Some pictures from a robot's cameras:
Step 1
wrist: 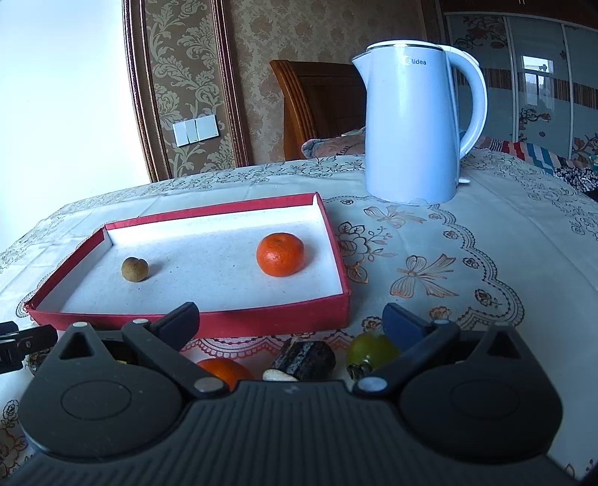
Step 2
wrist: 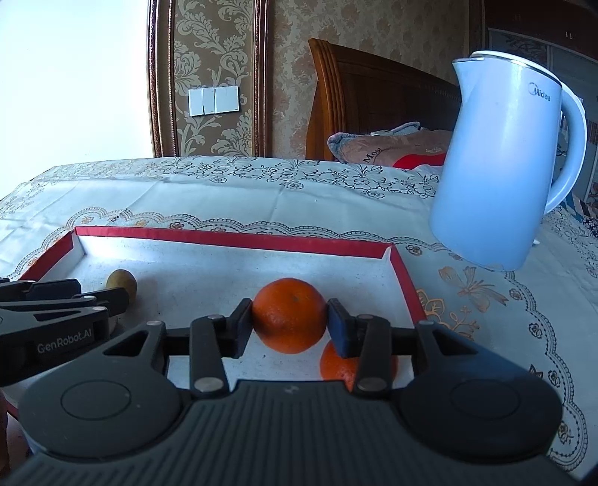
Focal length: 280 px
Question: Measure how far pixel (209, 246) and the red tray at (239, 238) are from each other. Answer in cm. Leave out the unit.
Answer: 2.7

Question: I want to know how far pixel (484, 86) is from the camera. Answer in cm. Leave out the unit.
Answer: 20.0

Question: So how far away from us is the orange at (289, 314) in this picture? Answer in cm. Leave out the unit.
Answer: 12.0

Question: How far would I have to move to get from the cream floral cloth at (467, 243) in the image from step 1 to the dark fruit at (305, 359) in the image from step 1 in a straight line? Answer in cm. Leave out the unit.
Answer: 22.3

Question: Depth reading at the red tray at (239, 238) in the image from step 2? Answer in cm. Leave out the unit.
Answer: 22.7

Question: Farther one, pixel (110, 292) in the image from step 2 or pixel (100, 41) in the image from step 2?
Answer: pixel (100, 41) in the image from step 2

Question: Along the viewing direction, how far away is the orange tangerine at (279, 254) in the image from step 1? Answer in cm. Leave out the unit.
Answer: 23.8

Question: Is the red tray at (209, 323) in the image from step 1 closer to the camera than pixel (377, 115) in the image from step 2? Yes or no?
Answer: yes

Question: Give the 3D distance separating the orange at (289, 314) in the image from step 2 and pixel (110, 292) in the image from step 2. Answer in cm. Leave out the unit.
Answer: 12.8

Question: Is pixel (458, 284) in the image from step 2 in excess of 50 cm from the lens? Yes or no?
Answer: no

